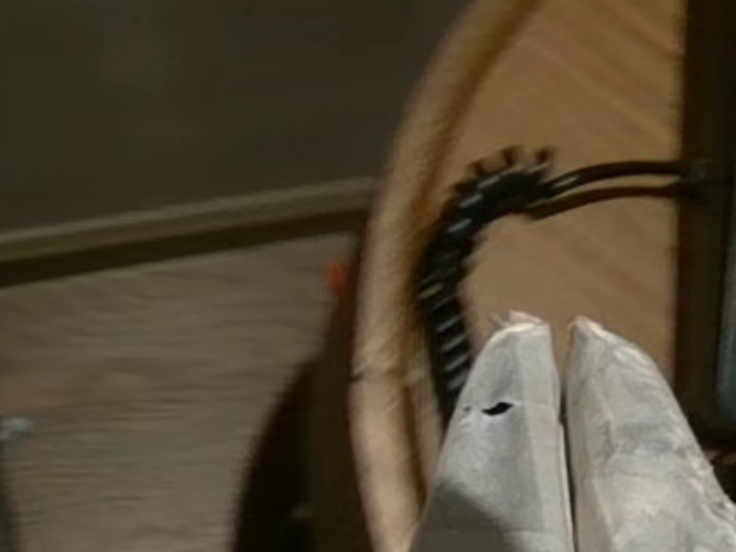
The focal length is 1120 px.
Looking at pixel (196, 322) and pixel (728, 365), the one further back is pixel (196, 322).
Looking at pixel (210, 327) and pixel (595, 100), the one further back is pixel (210, 327).
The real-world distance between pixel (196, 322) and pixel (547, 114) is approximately 59.5 centimeters.
